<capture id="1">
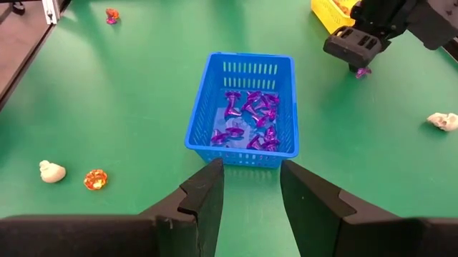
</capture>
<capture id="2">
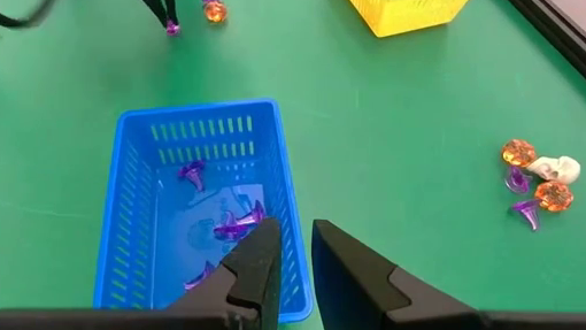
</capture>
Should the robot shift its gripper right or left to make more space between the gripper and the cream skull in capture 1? right
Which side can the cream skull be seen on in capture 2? right
